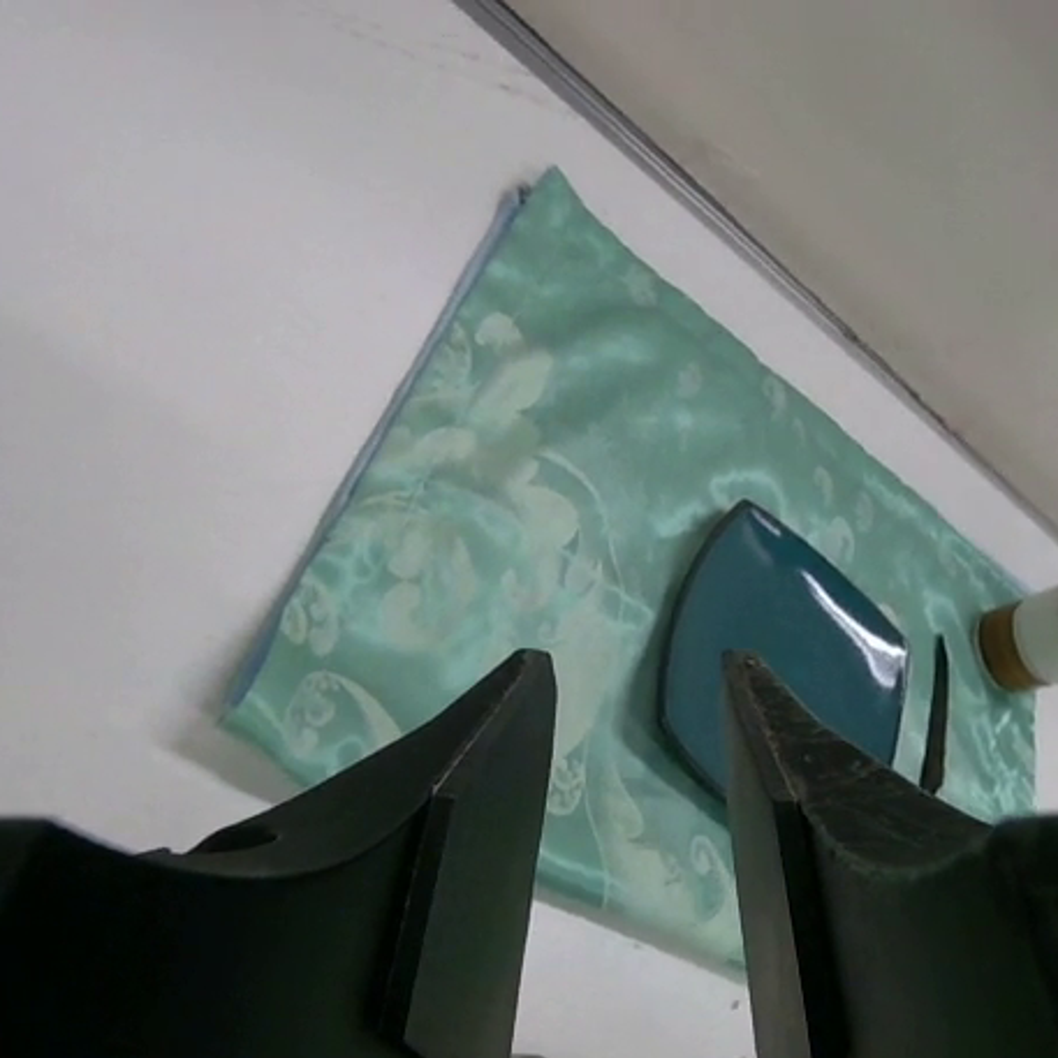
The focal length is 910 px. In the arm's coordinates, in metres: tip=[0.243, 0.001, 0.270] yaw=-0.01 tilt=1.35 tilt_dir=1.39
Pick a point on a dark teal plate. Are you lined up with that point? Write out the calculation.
Dark teal plate: at (760, 596)
Spot straight below the gripper: (231, 833)
Error right in the image ~ 0.266 m
Error up in the image ~ 0.155 m
Image right, in the arm's axes = (cos(yaw), sin(yaw)) = (cos(-0.01), sin(-0.01)) = (1.000, -0.010)
Image up, in the arm's axes = (-sin(yaw), cos(yaw)) = (0.010, 1.000)
Move = error right * image right + error up * image up = 0.266 * (1.000, -0.010) + 0.155 * (0.010, 1.000) = (0.268, 0.152) m
New position = tip + move = (0.243, 0.001) + (0.268, 0.152) = (0.511, 0.153) m
Distance to move = sqrt(0.268**2 + 0.152**2) = 0.308 m
Lined up (within 0.02 m)? 0.308 >= 0.02, so no
